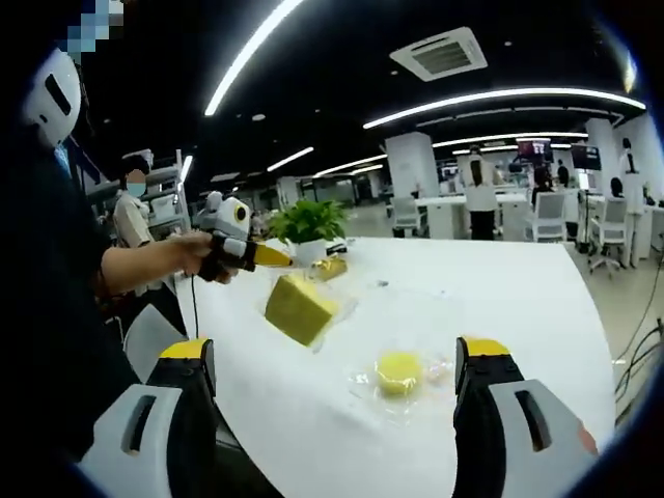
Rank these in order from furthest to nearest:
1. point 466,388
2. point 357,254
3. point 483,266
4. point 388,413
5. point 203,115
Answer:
point 203,115, point 357,254, point 483,266, point 388,413, point 466,388

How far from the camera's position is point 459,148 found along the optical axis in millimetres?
4963

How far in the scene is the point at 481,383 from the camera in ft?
0.180

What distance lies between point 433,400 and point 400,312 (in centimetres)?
28.6

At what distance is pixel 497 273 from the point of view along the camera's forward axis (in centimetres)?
56.8

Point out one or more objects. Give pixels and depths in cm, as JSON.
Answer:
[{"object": "small round yellow block", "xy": [398, 371], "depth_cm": 29.0}]

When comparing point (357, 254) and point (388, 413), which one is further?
point (357, 254)

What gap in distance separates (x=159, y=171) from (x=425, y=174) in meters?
5.239

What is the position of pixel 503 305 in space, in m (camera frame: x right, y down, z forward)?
(0.418, 0.148, 0.408)

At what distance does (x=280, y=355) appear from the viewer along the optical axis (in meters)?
0.438

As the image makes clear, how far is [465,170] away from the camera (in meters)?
2.176

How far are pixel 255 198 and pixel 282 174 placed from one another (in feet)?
3.038

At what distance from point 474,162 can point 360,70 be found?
78.83 inches

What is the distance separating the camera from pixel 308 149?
16.426 ft

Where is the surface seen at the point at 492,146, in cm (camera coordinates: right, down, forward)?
(434.6, -271.8, 442.0)

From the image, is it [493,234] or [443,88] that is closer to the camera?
[493,234]

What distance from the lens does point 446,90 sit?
108.15 inches

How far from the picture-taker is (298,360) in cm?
41.4
